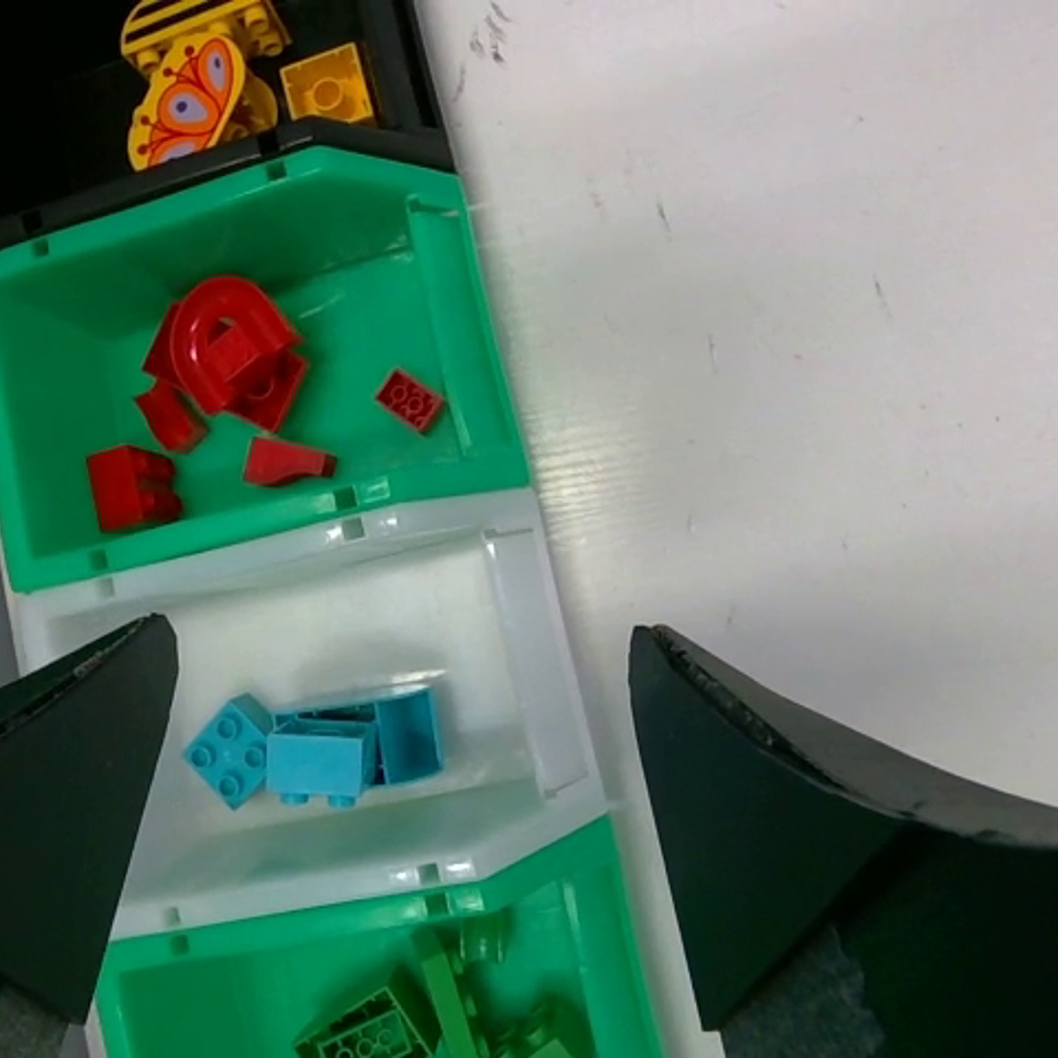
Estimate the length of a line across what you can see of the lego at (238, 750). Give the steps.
Real size ≈ 3.6 cm
Edges: (207, 782), (269, 719)
Apparent size = √((269 − 207)² + (782 − 719)²) = 88 px
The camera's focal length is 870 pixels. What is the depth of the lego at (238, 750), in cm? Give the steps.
Distance = focal length × real size / apparent size = 870 × 3.6 / 88 = 35.6 cm
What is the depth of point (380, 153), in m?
0.299
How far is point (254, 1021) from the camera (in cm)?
35.2
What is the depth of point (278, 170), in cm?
28.5
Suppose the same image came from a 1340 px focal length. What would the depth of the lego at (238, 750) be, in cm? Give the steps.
Distance = focal length × real size / apparent size = 1340 × 3.6 / 88 = 54.8 cm
